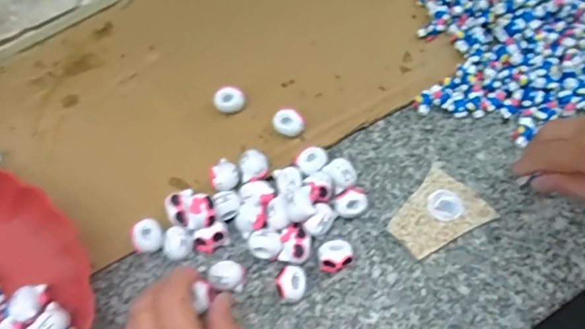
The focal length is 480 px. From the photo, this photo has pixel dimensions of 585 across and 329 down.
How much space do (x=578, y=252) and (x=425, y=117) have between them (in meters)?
0.157

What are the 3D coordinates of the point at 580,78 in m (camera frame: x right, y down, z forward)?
(0.245, -0.073, 0.409)

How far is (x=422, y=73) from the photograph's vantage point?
44.1 centimetres

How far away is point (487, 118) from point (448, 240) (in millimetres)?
121

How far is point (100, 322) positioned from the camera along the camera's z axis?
0.353 meters

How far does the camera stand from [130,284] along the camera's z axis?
366 millimetres

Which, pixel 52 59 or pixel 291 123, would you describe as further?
pixel 52 59

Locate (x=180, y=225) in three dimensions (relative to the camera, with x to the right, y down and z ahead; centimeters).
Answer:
(-8.5, 4.6, 36.3)

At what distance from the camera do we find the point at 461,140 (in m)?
0.412

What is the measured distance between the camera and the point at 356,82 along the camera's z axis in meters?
0.438

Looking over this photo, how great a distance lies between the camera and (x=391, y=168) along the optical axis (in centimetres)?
40.3

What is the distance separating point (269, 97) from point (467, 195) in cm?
18.7

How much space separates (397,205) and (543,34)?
0.686 feet

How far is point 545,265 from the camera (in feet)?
1.188

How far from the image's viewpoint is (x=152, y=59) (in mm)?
455

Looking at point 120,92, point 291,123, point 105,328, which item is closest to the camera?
point 105,328

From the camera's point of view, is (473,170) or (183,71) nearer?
(473,170)

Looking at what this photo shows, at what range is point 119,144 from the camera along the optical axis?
0.423 meters

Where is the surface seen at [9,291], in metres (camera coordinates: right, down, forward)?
(-0.212, 0.095, 0.359)

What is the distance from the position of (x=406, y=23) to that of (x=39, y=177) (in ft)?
1.191

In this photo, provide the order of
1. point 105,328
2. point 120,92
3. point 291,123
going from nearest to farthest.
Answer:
point 105,328 < point 291,123 < point 120,92

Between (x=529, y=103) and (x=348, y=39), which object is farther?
(x=348, y=39)

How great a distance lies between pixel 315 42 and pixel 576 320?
350 millimetres
